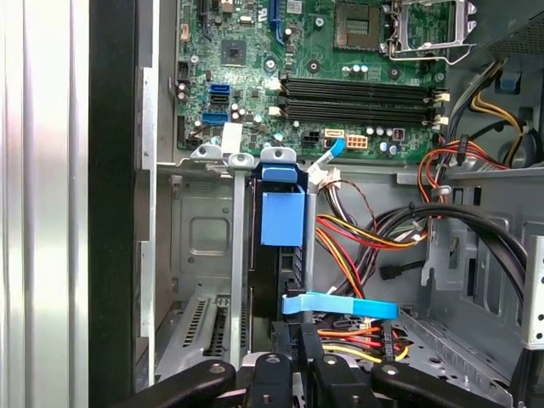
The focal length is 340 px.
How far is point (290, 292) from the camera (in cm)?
16.2
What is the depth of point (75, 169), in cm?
30.9
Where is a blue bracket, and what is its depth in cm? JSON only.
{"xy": [310, 302], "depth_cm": 16.1}
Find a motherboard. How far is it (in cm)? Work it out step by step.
Pixel: (299, 71)
Edge pixels: (177, 76), (444, 81)
Size in the image = √((444 − 177)² + (81 − 76)²) = 267 px
Physical size ≈ 24.2 cm
Distance from the camera = focal length × physical size / size in the image = 340 × 24.2 / 267 = 30.8 cm
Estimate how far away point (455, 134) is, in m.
0.31
